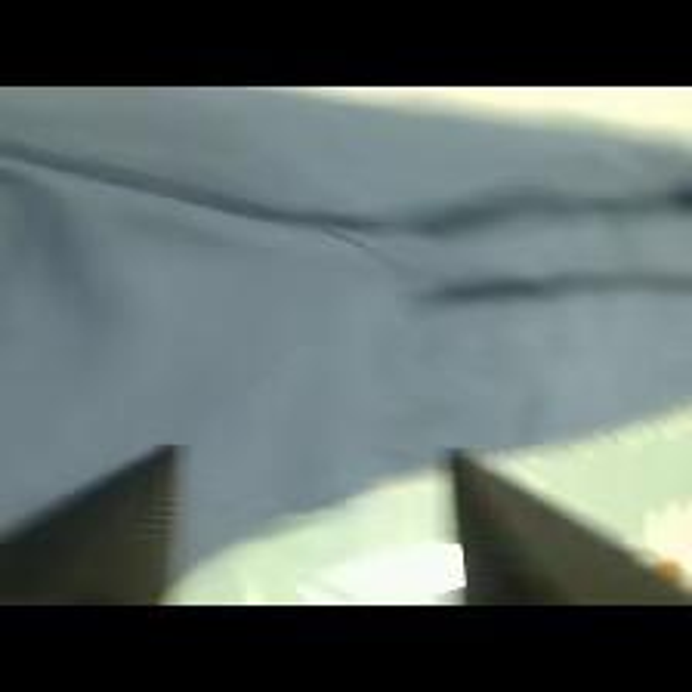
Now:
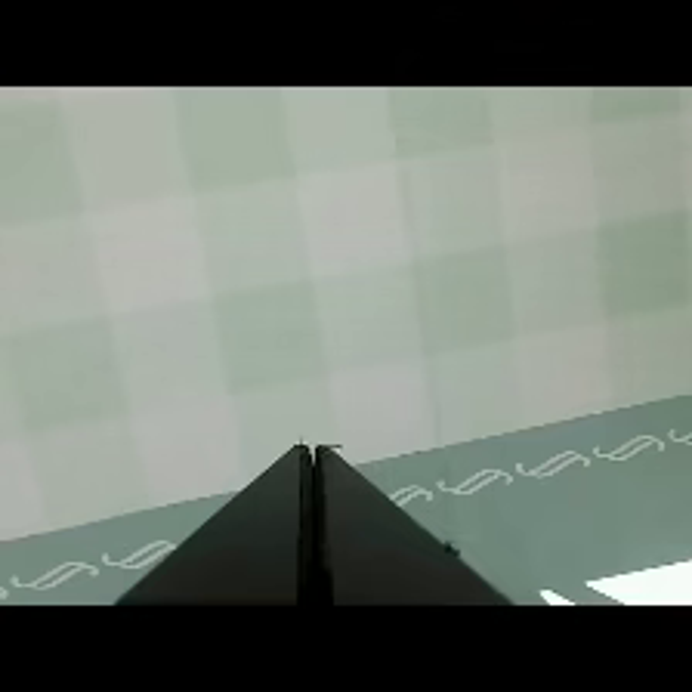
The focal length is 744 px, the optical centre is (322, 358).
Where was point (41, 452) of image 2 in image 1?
out of view
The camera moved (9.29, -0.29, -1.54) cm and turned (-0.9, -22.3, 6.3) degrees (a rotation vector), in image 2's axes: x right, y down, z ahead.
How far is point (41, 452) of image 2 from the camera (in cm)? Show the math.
In image 1: out of view, so can't triangulate
Depth ≈ 28.2 cm
